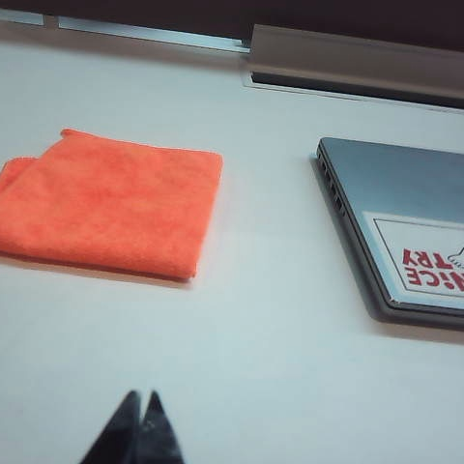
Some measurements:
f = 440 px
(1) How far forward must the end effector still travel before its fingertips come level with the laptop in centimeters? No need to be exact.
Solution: 27 cm
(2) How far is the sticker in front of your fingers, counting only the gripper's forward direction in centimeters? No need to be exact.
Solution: 20 cm
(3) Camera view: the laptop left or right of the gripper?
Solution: Right
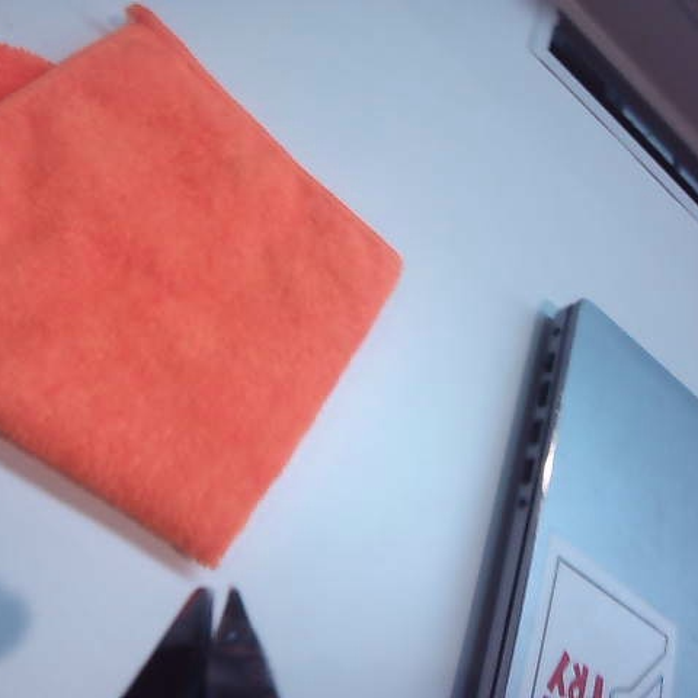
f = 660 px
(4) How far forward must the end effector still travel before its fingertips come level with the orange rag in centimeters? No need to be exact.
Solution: 14 cm
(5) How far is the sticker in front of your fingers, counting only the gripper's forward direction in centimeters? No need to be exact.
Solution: 12 cm
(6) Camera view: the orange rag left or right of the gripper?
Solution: Left
